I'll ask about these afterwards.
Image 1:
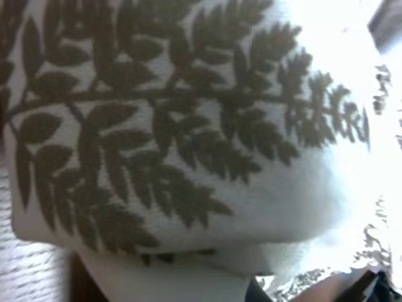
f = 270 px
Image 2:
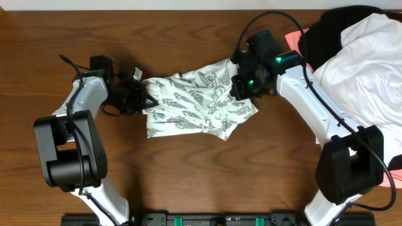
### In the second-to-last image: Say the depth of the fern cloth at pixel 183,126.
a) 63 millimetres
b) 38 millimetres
a)

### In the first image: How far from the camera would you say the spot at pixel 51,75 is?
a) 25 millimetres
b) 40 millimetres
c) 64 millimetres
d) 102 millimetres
c)

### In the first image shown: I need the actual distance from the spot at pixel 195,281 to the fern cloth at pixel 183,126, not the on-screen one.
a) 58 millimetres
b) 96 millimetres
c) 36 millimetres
c)

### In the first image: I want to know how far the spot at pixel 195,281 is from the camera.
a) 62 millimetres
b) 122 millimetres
a)

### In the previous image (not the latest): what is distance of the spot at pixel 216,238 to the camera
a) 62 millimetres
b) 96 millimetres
a)

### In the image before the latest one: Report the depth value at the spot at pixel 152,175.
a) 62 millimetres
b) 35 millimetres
a)

